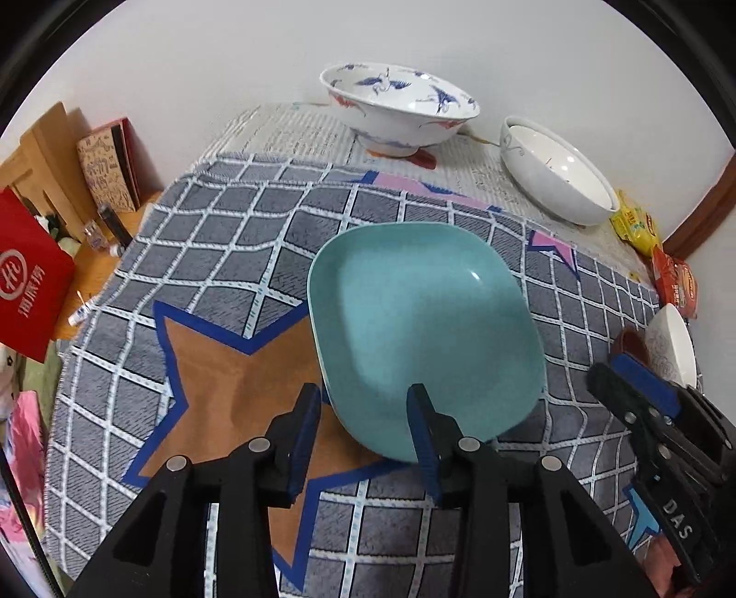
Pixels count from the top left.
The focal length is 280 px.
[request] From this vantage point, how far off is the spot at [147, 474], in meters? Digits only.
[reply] 0.117
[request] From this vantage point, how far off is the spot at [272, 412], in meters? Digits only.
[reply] 0.151
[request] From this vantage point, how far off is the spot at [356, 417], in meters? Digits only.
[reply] 0.138
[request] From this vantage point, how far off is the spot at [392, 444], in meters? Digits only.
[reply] 0.131
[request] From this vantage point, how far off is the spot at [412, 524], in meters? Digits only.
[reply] 0.139
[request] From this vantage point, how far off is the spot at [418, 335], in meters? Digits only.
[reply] 0.175
